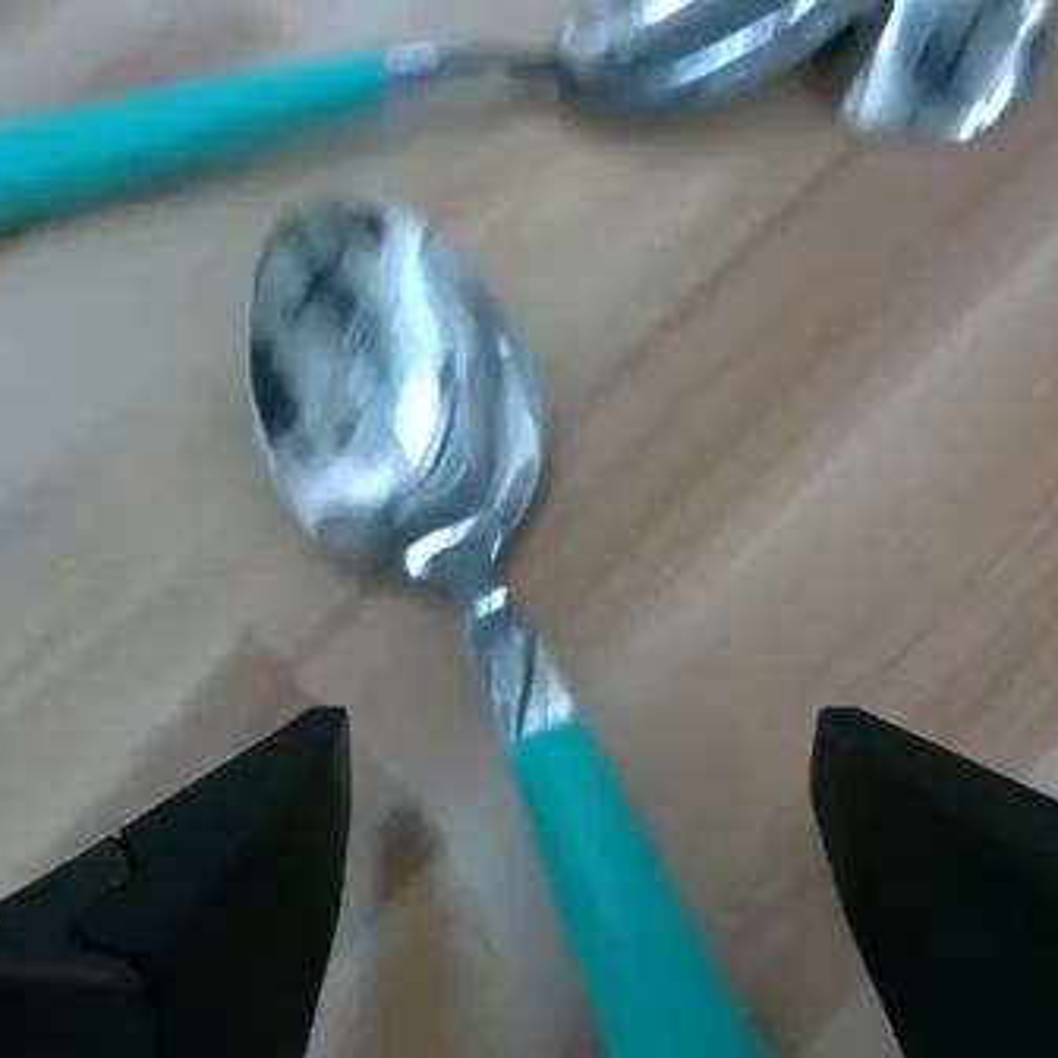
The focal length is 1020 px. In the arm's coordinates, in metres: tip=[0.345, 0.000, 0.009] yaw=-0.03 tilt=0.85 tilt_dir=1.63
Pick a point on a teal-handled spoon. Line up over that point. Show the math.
Teal-handled spoon: at (480, 599)
Going straight down, the gripper lands at: (585, 781)
Gap right in the picture ≈ -0.013 m
Gap up in the picture ≈ 0.027 m
Picture right, in the arm's axes = (cos(yaw), sin(yaw)) = (cos(-0.03), sin(-0.03)) = (1.000, -0.030)
Picture up, in the arm's axes = (-sin(yaw), cos(yaw)) = (0.030, 1.000)
Move = gap right · picture right + gap up · picture up = -0.013 · (1.000, -0.030) + 0.027 · (0.030, 1.000) = (-0.012, 0.027) m
Goal = tip + move = (0.345, 0.000) + (-0.012, 0.027) = (0.333, 0.027) m
Distance to move = √((-0.012)² + 0.027²) = 0.030 m
Already lined up (within 0.02 m)? 0.030 ≥ 0.02, so no
